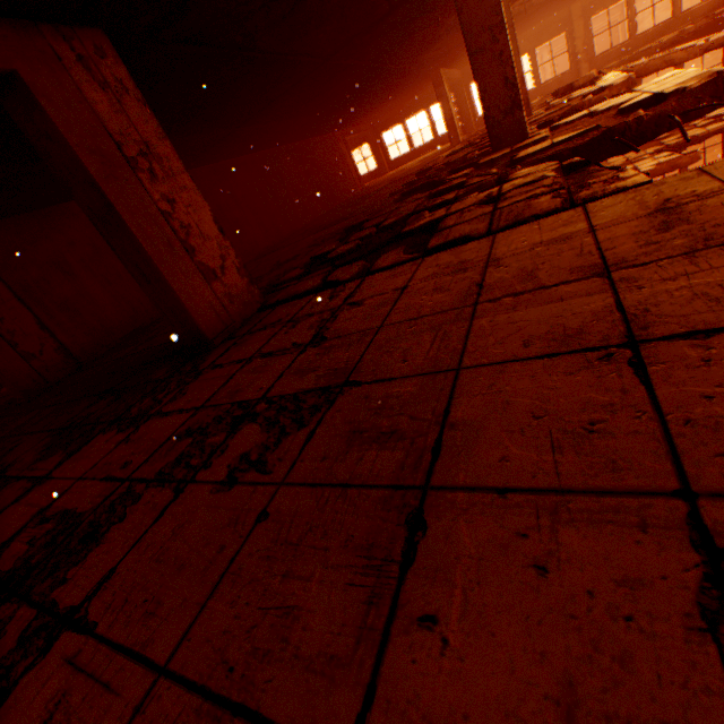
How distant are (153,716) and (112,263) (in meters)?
8.76

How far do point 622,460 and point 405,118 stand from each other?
22.9 m

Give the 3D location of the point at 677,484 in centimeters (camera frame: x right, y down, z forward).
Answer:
(64, 25, 74)

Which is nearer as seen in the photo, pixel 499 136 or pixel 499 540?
pixel 499 540

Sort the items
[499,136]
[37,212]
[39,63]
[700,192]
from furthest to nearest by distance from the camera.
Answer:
[37,212], [499,136], [39,63], [700,192]

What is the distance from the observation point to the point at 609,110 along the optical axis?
504 cm

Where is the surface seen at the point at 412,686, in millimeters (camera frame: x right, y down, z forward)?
(90, 580, 648)

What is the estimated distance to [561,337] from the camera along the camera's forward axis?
1.30 m

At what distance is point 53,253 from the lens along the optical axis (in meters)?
6.73

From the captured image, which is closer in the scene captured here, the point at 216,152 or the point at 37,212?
the point at 37,212

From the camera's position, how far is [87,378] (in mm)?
5336

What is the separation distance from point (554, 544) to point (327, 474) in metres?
0.71

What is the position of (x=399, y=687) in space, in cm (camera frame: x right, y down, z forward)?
(7, 59, 65)

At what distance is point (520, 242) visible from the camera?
2.27m

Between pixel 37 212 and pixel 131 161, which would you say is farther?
pixel 37 212

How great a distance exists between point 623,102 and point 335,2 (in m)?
4.05

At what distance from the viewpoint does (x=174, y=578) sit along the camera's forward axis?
1129 mm

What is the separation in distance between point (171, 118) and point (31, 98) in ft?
11.7

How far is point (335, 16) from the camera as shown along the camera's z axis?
509 centimetres

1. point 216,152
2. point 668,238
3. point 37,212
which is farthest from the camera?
point 216,152

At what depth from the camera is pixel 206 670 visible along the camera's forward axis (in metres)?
0.84

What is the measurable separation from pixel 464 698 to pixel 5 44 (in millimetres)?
4235

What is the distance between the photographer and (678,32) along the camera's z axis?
13508 millimetres
